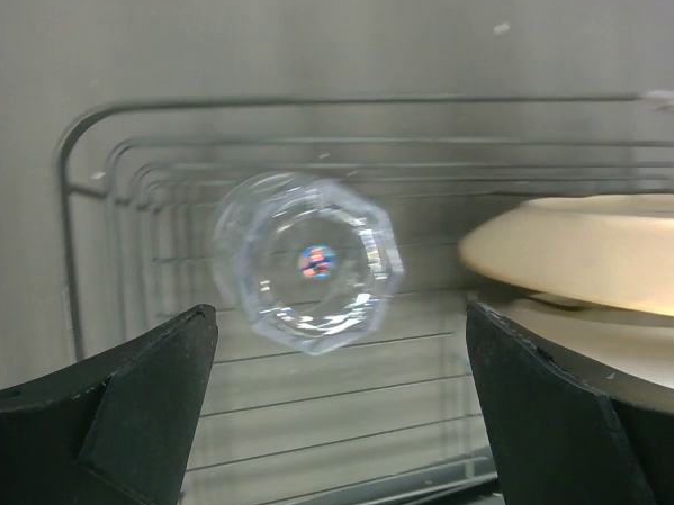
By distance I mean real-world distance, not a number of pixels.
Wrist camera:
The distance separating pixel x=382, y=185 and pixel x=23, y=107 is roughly 8 inches.
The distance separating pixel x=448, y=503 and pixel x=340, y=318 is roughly 9 inches.
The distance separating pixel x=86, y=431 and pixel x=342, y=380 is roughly 9 inches.
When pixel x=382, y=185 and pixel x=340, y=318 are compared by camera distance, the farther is pixel x=382, y=185.
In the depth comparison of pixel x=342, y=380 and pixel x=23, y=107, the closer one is pixel x=23, y=107.
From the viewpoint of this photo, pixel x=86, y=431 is 3 inches away.
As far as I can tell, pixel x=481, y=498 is 13 inches from the camera.
